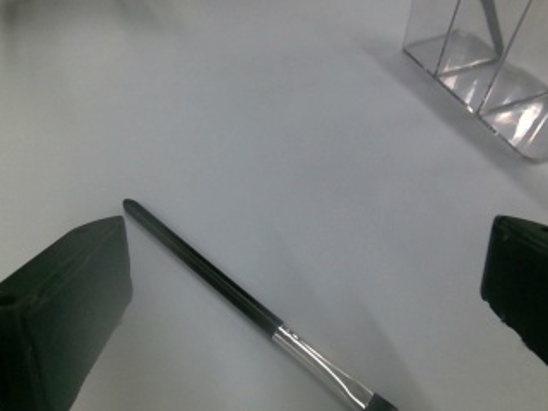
Compare the depth of the point at 384,278 and the point at 16,120; which is closer to the camera? -> Between the point at 16,120 and the point at 384,278, the nearer to the camera turns out to be the point at 384,278.
From the camera, how far is the brush at pixel 252,307? -> The distance from the camera to the brush at pixel 252,307 is 0.148 m.
Please verify whether the lens is less than 0.12 m from the point at 201,86. -> no
What is the true 3D distance from the point at 466,160 to the brush at pixel 252,307? -> Going straight from the point at 466,160 to the brush at pixel 252,307 covers 0.137 m.
How far does the point at 523,327 sit from the point at 16,120? -> The 3D distance between the point at 16,120 and the point at 523,327 comes to 0.283 m.
Report the depth value at the point at 33,238. -> The distance between the lens and the point at 33,238 is 0.181 m.
The point at 523,327 — depth? -> From the viewpoint of this photo, the point at 523,327 is 0.077 m away.
